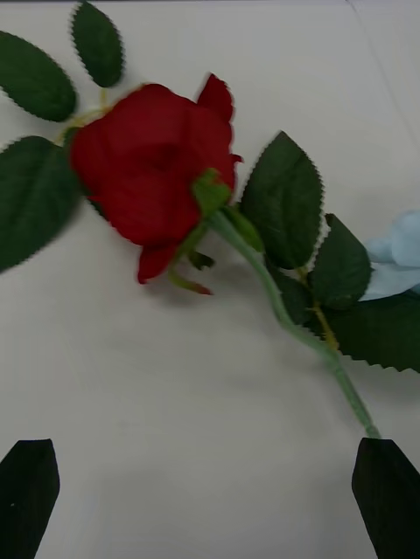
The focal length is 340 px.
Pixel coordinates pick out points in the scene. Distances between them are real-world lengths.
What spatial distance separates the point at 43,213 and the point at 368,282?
17.0 centimetres

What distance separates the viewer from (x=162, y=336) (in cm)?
17.8

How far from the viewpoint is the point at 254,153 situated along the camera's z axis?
0.717 ft

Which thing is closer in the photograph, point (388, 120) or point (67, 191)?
point (67, 191)

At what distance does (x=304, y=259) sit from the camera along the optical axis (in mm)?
167

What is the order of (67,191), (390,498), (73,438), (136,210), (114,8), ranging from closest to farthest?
(390,498)
(136,210)
(73,438)
(67,191)
(114,8)

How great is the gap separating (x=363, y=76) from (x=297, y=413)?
0.24 meters

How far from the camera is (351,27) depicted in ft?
0.87

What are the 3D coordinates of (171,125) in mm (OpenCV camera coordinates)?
(-14, -59, 131)

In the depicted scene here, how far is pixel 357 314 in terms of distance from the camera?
164 millimetres

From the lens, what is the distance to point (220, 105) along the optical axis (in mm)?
154

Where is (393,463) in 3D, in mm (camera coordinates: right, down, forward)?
(49, 49, 89)

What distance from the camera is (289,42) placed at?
0.25m

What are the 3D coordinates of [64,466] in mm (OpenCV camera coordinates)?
(-66, 86, 155)

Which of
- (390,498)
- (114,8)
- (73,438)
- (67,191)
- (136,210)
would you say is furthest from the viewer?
(114,8)

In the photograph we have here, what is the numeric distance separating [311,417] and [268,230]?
10.0 cm

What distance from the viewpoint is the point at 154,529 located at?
15.4 cm

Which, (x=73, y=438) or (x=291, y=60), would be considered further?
(x=291, y=60)

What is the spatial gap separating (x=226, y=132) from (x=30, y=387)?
0.489 ft

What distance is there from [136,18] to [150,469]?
0.923 ft

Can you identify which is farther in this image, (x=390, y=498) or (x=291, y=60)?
(x=291, y=60)

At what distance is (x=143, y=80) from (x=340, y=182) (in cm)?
14.4

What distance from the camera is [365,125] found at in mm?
240
